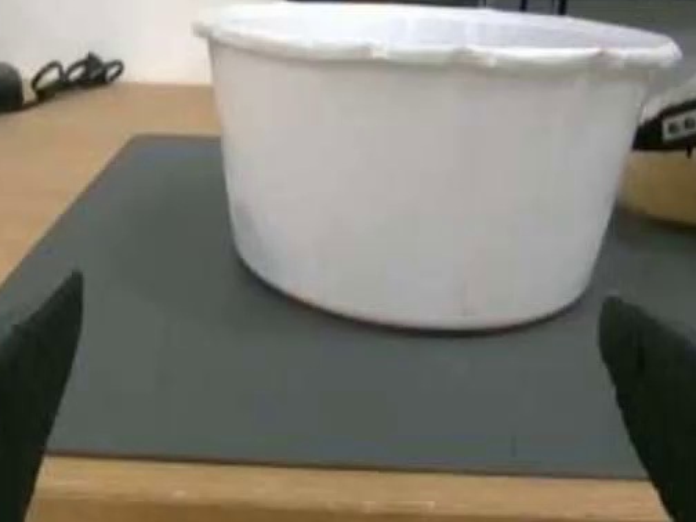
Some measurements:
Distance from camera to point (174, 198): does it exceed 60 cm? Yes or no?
No

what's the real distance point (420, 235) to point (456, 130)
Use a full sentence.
The Euclidean distance from point (420, 235) to point (456, 130) measures 3.7 cm.

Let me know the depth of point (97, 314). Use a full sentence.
Relative to the camera, point (97, 314) sits at a depth of 30.8 cm.

